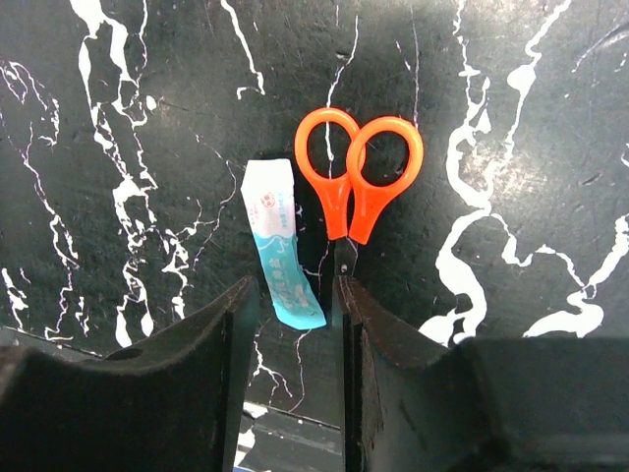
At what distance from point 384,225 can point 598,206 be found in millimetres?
68

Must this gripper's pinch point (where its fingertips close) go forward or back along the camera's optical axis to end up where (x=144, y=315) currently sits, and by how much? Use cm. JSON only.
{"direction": "forward", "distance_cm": 4.2}

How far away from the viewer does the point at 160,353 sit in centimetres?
7.5

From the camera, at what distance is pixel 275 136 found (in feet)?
0.44

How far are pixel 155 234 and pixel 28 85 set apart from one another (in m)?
0.07

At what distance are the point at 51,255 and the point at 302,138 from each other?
0.14m

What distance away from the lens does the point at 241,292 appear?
4.81 inches

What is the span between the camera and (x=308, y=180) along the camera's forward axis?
0.14m

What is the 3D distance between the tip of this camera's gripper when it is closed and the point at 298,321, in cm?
2.3

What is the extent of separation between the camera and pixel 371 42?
115 millimetres

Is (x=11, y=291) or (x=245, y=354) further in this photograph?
(x=11, y=291)

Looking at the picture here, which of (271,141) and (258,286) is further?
(258,286)

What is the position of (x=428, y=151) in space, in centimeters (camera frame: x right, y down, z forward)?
(3.7, -2.9, 12.6)

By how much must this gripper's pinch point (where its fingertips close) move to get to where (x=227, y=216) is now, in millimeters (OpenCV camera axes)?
(-27, -26, 5)

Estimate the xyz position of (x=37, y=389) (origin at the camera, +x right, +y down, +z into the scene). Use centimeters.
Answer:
(-2.6, 1.4, 3.6)

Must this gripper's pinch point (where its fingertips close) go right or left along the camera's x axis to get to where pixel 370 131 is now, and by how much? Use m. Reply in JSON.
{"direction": "right", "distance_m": 0.025}

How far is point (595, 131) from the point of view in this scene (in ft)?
0.37

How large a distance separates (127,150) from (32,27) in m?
0.05

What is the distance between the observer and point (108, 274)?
18.3cm

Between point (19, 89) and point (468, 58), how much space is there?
6.40 inches

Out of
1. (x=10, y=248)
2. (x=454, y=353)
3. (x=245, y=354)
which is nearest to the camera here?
(x=454, y=353)

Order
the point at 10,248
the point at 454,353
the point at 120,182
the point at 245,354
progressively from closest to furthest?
the point at 454,353 < the point at 245,354 < the point at 120,182 < the point at 10,248

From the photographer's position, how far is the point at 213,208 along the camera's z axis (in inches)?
6.06

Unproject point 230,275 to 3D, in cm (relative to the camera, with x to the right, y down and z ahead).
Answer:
(-3.7, 1.6, 16.8)

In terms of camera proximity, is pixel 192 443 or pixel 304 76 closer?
pixel 192 443

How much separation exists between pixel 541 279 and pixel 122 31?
0.17 metres

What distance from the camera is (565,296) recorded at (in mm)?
140
